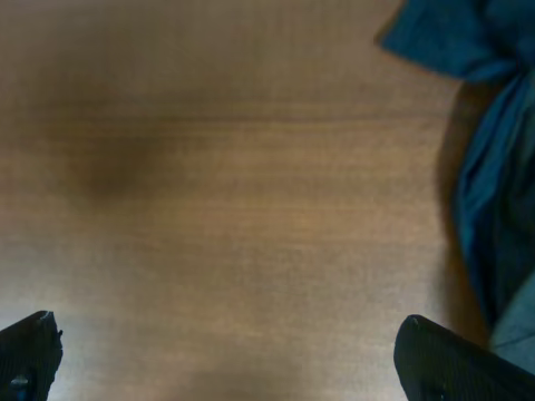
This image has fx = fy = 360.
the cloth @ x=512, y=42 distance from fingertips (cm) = 34
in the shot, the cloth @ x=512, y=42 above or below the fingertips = above
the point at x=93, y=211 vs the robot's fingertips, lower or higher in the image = higher
